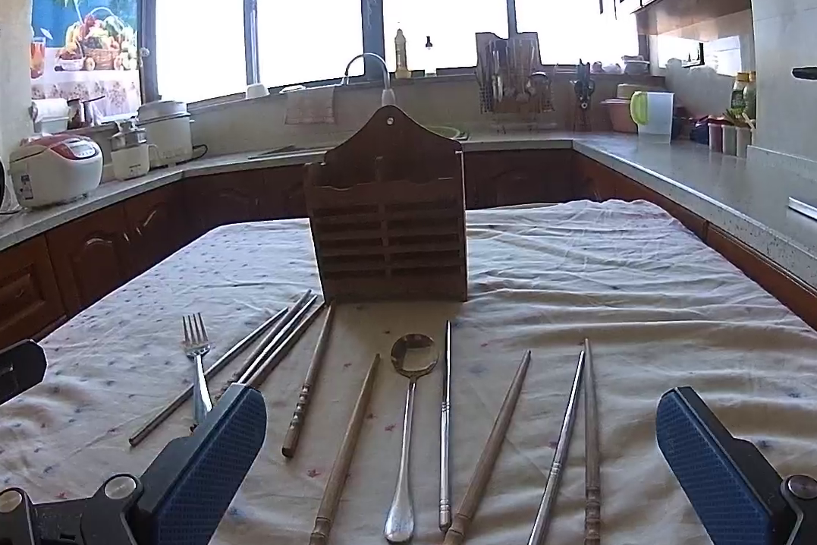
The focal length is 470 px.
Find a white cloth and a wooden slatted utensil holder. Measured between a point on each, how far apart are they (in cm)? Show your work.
White cloth: pixel (666, 312), depth ≈ 37.7 cm
Wooden slatted utensil holder: pixel (383, 195), depth ≈ 41.0 cm
Offset in the image plane ≈ 26.7 cm
Depth offset = 41.0 - 37.7 = 3.3 cm
Straight-line distance = sqrt(offset in the image plane^2 + depth offset^2) = sqrt(26.7^2 + 3.3^2) = 26.9 cm
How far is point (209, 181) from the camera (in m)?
1.524
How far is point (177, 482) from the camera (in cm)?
6.3
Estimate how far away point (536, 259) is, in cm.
53.2
